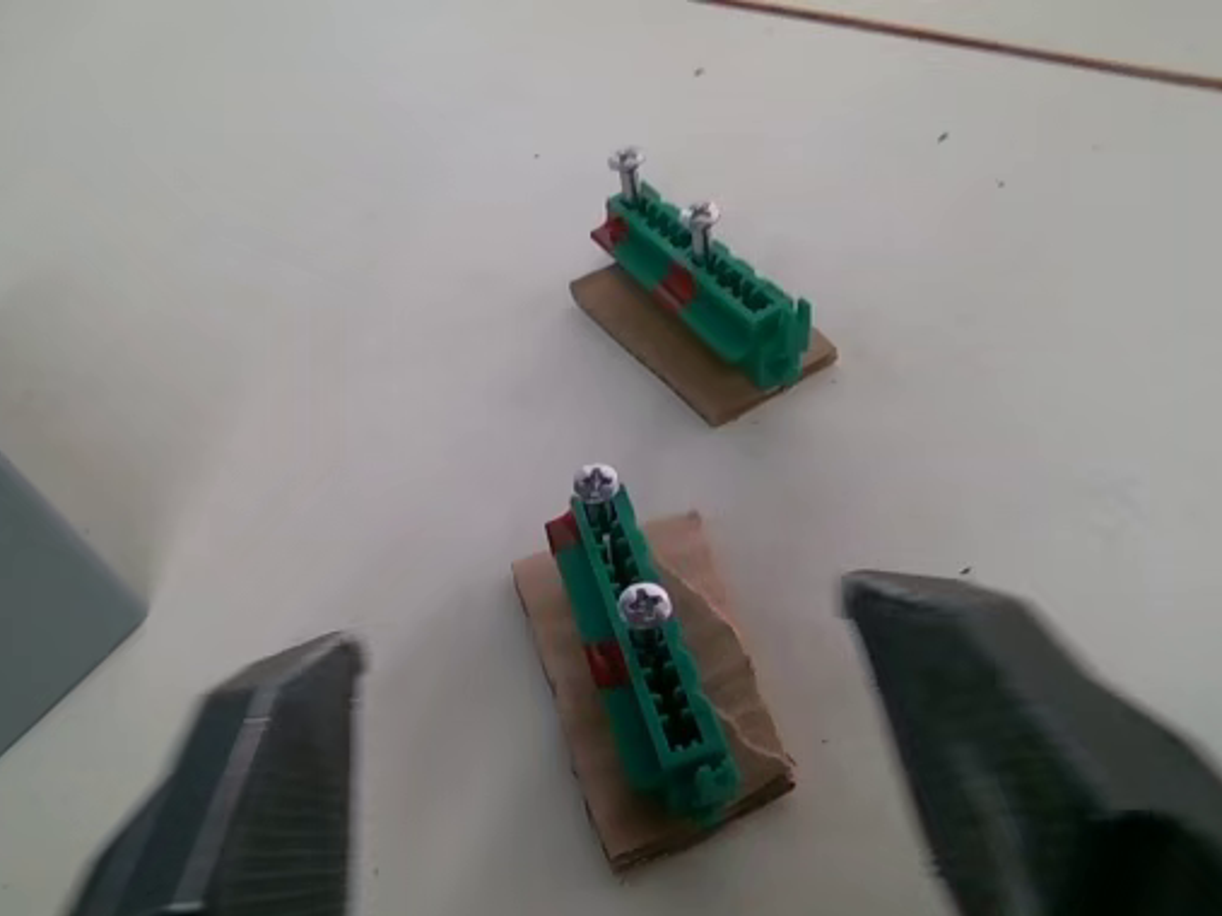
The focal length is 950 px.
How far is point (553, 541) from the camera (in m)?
0.142
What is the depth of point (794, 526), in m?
0.145
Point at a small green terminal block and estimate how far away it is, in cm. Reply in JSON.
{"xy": [673, 753], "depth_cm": 11.6}
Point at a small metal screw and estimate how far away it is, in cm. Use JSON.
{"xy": [625, 162], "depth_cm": 17.1}
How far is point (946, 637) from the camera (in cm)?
8.3
